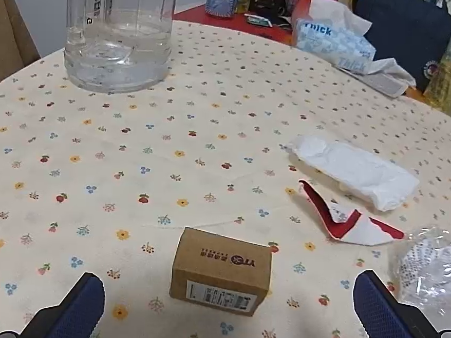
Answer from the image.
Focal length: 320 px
Moving the small brown cardboard box at [217, 271] horizontally to reach the navy bag at [411, 31]: right or left?
right

Considering only width, is the small brown cardboard box at [217, 271] narrow enough to pass between fingers opened to 2 centimetres?
no

Would getting the navy bag at [411, 31] to the small brown cardboard box at [217, 271] involve moving it closer to the camera or farther from the camera?
closer

Picture the camera frozen in place: which way must the white tissue at [368, 176] move to reach the horizontal centre of the image?
left

Which direction must the torn red-and-white wrapper at [345, 222] be moved, horizontally, to be centred in the photograph?
left

Is the white tissue at [368, 176] farther from the camera or closer to it than the small brown cardboard box at [217, 271]?
farther

The torn red-and-white wrapper at [345, 222] is staying where it is; to get the small brown cardboard box at [217, 271] there, must it go farther from the camera or closer to it?
farther

To put the navy bag at [411, 31] at the torn red-and-white wrapper at [345, 222], which way in the frame must it move? Answer with up or down.
down

